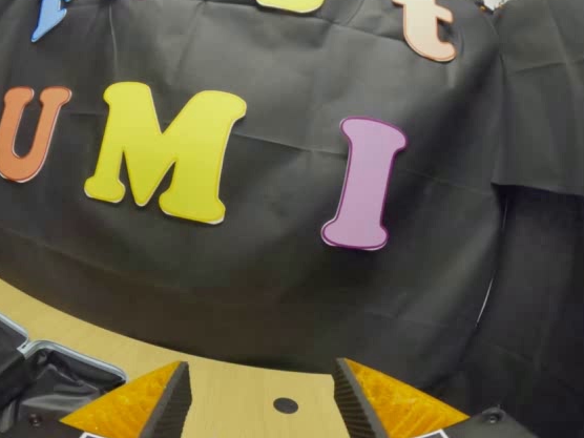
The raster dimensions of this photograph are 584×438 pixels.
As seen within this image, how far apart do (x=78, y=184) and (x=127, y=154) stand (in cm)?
16.5

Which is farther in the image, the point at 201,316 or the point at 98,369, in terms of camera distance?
the point at 201,316

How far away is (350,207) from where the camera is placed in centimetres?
74.7

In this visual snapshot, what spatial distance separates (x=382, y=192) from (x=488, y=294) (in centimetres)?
46.5

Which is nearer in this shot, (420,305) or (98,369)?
(98,369)

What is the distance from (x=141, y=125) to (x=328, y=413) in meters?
0.858

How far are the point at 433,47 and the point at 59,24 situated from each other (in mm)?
1022

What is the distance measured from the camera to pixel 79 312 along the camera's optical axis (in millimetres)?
796

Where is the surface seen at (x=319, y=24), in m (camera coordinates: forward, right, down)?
(0.696, 0.078, -0.521)

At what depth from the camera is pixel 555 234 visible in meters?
0.660

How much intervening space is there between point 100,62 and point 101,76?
0.047 meters

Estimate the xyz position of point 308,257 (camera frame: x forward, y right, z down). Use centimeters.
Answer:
(76.4, 3.8, 9.6)

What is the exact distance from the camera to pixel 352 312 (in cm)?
79.0

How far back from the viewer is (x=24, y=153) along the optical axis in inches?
28.78

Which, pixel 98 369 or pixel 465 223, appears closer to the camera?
pixel 98 369

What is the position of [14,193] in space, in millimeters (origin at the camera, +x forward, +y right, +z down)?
(747, -782, -101)

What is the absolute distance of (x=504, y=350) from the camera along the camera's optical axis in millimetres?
717

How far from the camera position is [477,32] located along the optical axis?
27.96 inches

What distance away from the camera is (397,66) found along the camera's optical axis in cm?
71.7

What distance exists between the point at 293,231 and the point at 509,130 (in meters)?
0.656

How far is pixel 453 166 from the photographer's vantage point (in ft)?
2.505
